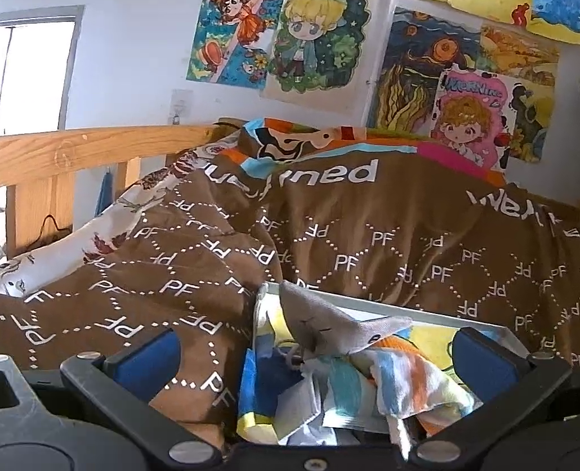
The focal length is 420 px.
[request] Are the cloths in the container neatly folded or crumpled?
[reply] They are crumpled and piled loosely together.
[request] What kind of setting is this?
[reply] A bedroom, on a bed
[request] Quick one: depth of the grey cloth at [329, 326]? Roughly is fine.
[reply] Somewhere near 307 mm.
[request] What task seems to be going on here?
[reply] Handling or sorting laundry
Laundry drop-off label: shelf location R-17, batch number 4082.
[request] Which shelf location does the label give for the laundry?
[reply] The label gives shelf location R-17.
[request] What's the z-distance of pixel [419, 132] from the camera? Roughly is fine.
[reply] Somewhere near 1073 mm.
